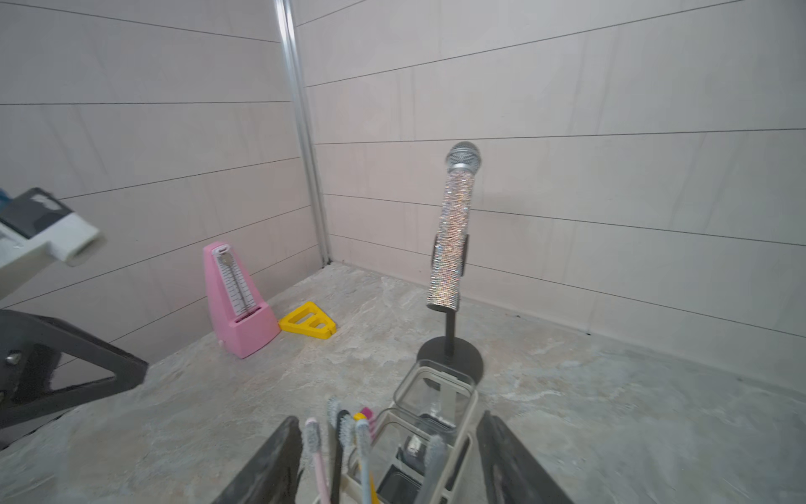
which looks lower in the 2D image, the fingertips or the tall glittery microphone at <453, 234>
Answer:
The fingertips
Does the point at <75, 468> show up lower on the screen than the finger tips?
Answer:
Yes
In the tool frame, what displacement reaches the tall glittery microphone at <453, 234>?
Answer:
7.9 centimeters right, 4.2 centimeters down and 28.5 centimeters forward
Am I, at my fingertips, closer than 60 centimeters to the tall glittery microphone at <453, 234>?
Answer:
Yes
